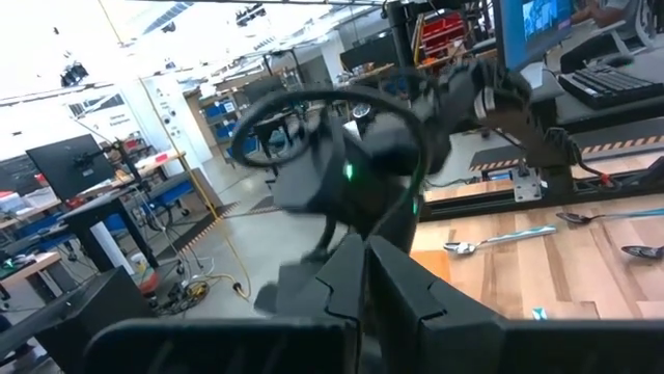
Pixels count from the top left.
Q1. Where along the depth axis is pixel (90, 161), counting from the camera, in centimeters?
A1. ~283.6 centimeters

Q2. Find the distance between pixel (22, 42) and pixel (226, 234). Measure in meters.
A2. ~3.736 meters

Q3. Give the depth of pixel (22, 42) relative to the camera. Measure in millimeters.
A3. ~4350 millimeters

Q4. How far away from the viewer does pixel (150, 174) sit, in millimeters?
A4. ~4413 millimeters

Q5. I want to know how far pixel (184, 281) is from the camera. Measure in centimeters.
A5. ~310.2 centimeters

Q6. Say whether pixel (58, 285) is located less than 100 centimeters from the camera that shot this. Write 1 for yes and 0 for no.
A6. 0

